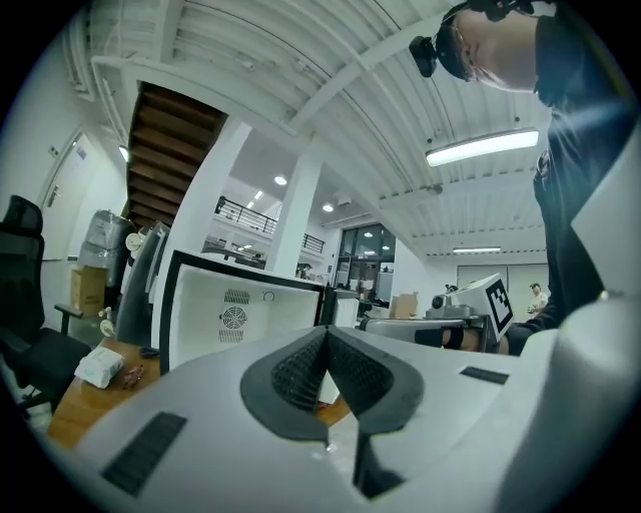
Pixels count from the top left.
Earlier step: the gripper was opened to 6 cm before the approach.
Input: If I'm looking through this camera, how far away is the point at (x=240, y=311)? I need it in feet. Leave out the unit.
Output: 1.7
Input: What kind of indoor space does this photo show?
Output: An office or workshop
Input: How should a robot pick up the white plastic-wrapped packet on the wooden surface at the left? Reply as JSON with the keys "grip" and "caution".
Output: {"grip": "close gently around its sides", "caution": "avoid squeezing hard or tearing the plastic"}
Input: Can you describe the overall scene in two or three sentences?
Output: A wide fisheye view looks past a gripper's dark, textured fingers into a bright white room with a ribbed ceiling and strip lights. A person in dark clothing with gear on their head stands at the right, and another person is visible farther back. On the left are a black office chair, a cardboard box and a wooden surface holding a white packet.
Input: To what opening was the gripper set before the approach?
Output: 6 cm
